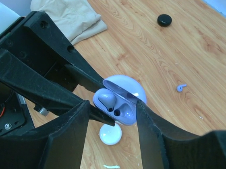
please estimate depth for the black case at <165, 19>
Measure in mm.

Approximately 525 mm.

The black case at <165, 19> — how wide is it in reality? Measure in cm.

Something like 4.9 cm.

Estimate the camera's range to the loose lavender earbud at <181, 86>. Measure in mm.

The loose lavender earbud at <181, 86> sits about 411 mm away.

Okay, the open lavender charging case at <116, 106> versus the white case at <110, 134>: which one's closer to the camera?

the open lavender charging case

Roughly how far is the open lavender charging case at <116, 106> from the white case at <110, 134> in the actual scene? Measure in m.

0.210 m

